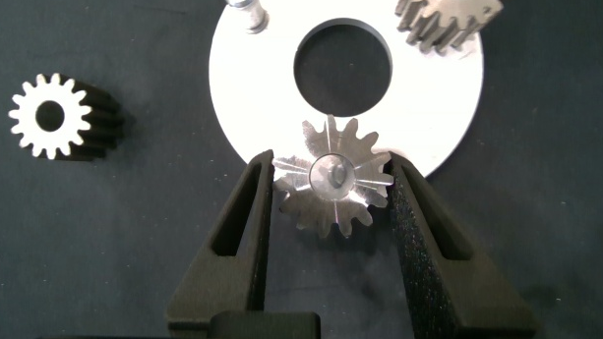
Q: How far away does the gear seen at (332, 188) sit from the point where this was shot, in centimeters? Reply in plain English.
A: The range from the camera to the gear seen at (332, 188) is 10.8 centimeters.
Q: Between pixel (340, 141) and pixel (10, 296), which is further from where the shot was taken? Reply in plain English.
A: Ranking pixel (10, 296) and pixel (340, 141) by depth, the farther comes out as pixel (10, 296).
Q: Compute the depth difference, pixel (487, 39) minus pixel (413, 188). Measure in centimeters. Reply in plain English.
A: With pixel (413, 188) set to zero depth, pixel (487, 39) sits at 6.4 centimeters.
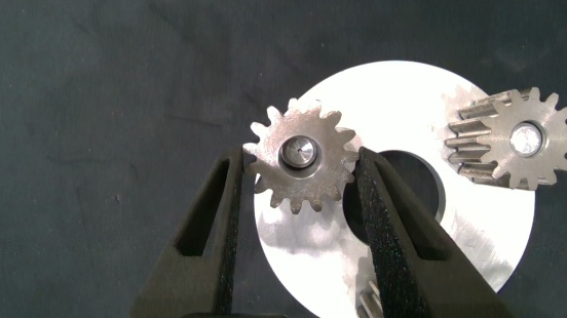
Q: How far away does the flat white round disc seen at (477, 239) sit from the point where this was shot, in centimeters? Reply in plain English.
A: The range from the camera to the flat white round disc seen at (477, 239) is 16.6 centimeters.
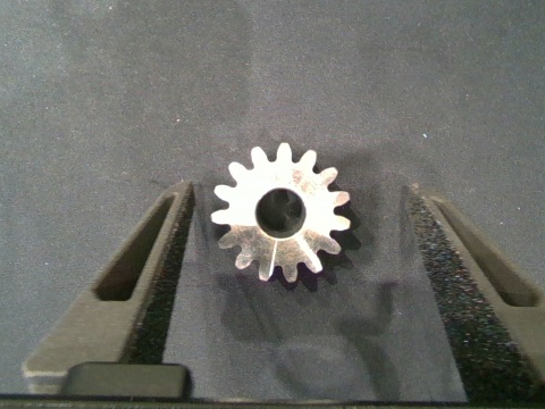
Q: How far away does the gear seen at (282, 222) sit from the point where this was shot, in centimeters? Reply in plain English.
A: The range from the camera to the gear seen at (282, 222) is 13.1 centimeters.
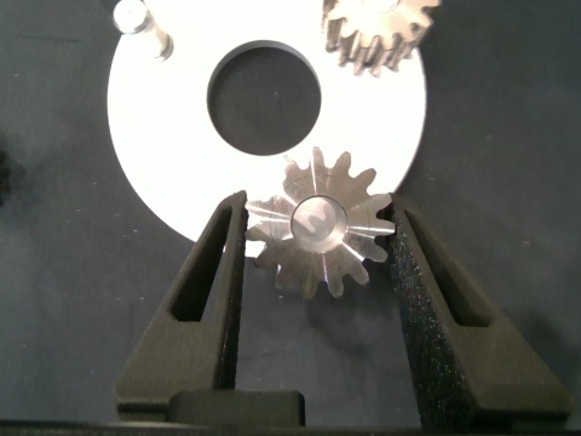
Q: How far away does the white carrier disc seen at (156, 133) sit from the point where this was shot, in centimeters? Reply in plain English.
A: The range from the camera to the white carrier disc seen at (156, 133) is 17.2 centimeters.
